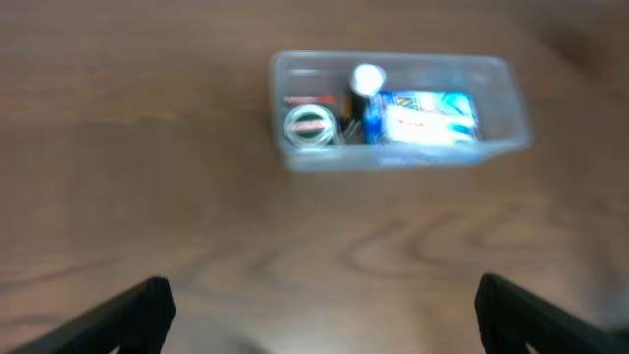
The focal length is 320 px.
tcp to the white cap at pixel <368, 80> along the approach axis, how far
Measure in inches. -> ~12.2 inches.
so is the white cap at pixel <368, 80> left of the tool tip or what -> No.
